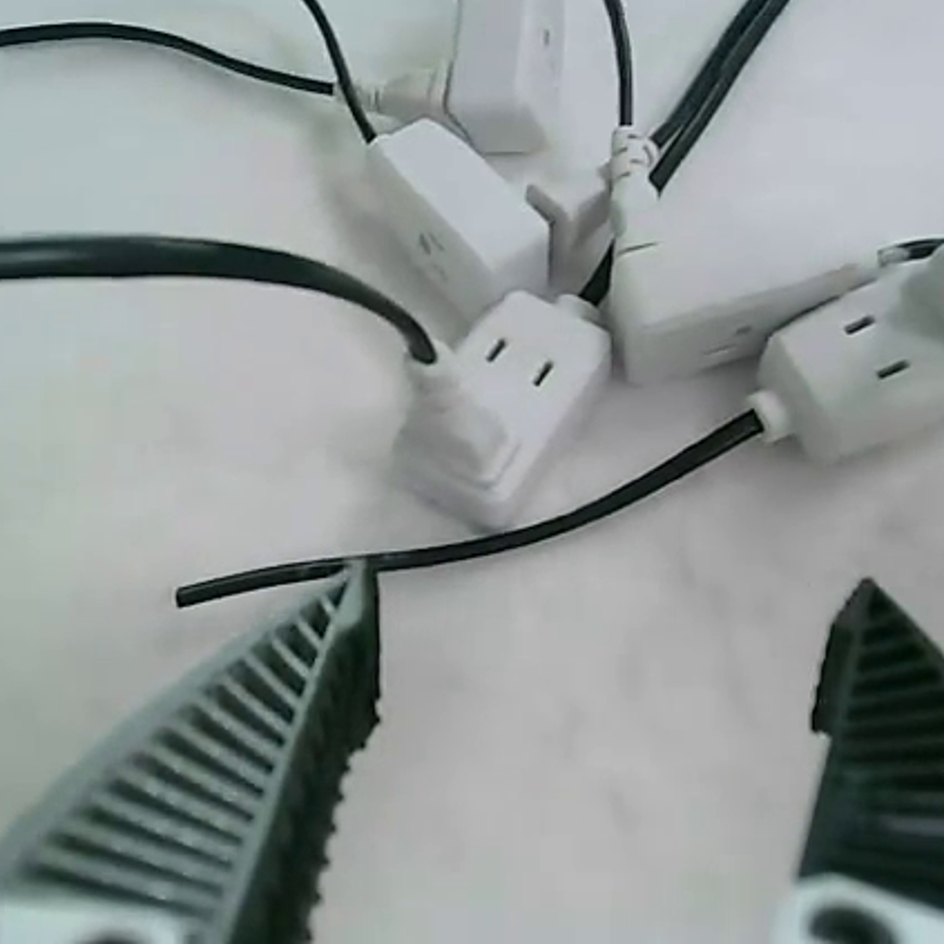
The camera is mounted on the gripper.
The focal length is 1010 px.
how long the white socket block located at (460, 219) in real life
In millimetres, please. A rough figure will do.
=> approximately 51 mm
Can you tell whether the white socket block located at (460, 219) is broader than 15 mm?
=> yes
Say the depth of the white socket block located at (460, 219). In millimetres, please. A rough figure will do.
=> approximately 226 mm
